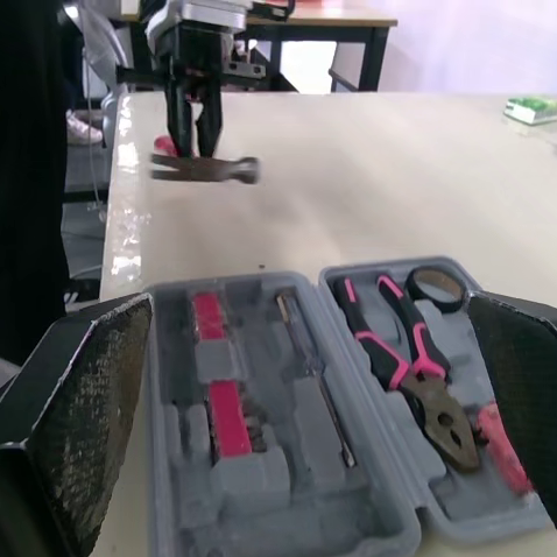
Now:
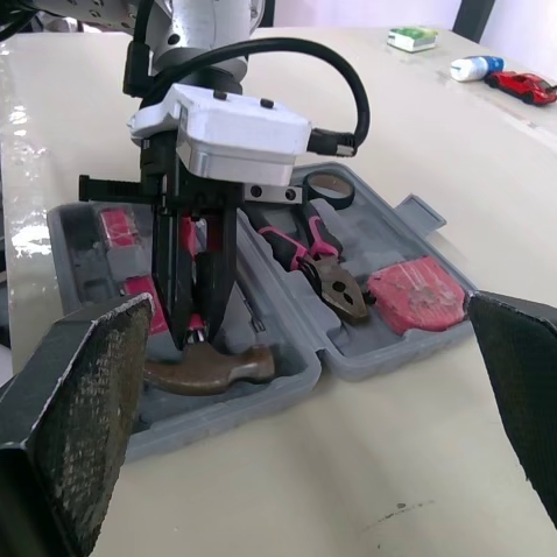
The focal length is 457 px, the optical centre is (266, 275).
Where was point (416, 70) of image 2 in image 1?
[535, 145]
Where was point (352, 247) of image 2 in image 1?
[462, 366]
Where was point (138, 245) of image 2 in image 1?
[227, 339]
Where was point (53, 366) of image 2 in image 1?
on the gripper
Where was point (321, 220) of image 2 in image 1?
[426, 329]
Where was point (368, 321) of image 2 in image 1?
[478, 469]
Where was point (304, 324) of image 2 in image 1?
[402, 466]
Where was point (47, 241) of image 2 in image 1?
hidden
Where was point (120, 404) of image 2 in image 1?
on the gripper
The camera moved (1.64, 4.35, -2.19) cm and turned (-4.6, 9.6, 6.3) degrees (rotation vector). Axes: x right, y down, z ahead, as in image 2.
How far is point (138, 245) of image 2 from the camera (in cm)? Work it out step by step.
Match in image 1: (227, 339)
Lens distortion: small
Corrected for the turn = (227, 339) rotated by (4.6, -9.6, -6.3) degrees = (154, 311)
Shift in y = 311 - 245 = 66 px
Pixels from centre = 311 - 275 = 36 px
Depth = (focal length × move down - pixels from centre × move ahead) / shift = (457 × 4.35 - 36 × (-2.19)) / 66 = (1987.95 - (-78.84)) / 66 = 2066.79 / 66 = 31.3 cm
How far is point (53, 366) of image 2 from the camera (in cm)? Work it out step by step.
Match in image 1: it moves with the camera, so can't triangulate
Depth by eye ≈ 6.4 cm
